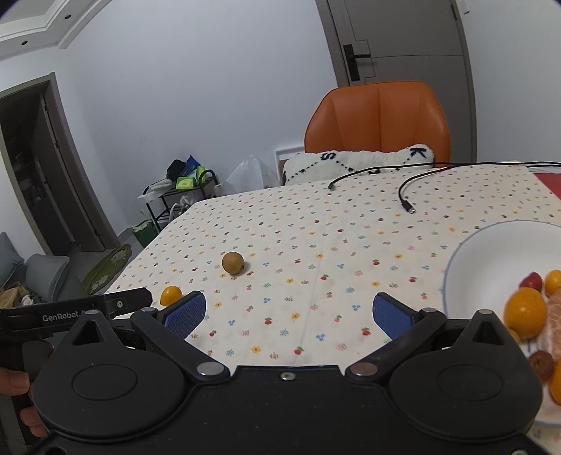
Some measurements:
What gripper opening do I need for the brown fruit? [cm]
Answer:
2.8 cm
What distance is the white plate from the camera at? [cm]
Answer:
18.7 cm
what depth is the brown fruit at
[cm]
Answer:
29.9 cm
